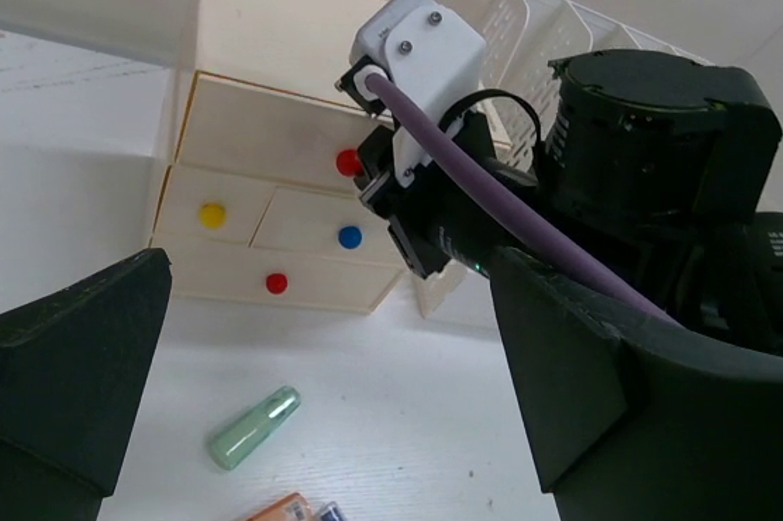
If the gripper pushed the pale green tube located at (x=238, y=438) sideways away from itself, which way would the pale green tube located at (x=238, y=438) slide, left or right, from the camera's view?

left

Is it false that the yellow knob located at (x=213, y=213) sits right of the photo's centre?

yes

